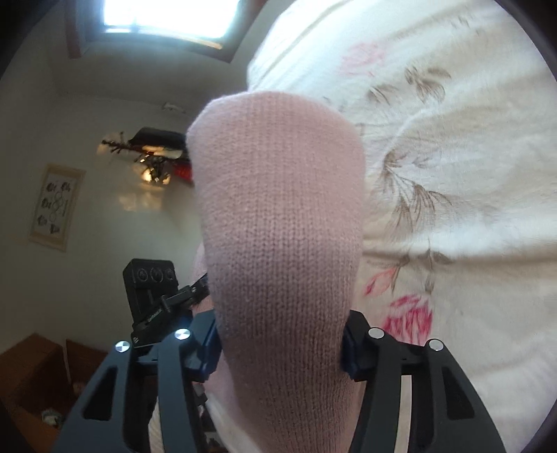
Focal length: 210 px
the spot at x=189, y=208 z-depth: 2.139 m
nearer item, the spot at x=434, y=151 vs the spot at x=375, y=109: the spot at x=434, y=151
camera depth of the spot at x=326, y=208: 0.079 m
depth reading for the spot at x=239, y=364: 0.081 m
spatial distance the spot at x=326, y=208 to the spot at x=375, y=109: 0.138 m
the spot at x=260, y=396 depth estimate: 0.080 m
